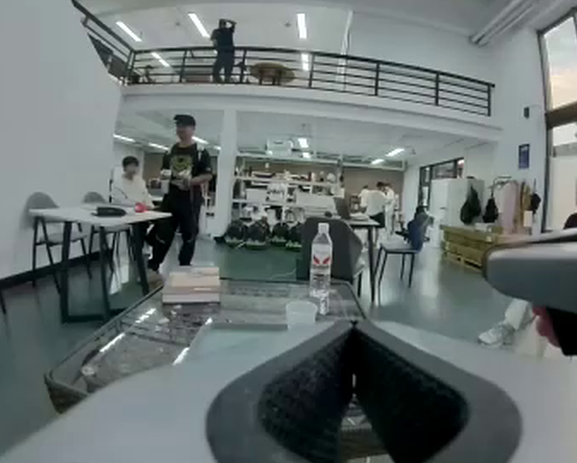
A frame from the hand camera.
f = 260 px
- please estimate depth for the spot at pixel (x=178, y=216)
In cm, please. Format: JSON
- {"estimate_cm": 239.4}
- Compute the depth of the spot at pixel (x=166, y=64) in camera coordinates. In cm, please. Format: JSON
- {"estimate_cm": 435.4}
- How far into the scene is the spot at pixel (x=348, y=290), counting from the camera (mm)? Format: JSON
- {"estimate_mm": 860}
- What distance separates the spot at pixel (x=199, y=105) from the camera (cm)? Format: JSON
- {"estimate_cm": 417.4}
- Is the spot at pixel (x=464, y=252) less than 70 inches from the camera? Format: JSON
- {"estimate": false}
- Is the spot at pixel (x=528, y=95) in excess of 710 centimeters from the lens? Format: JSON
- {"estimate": false}
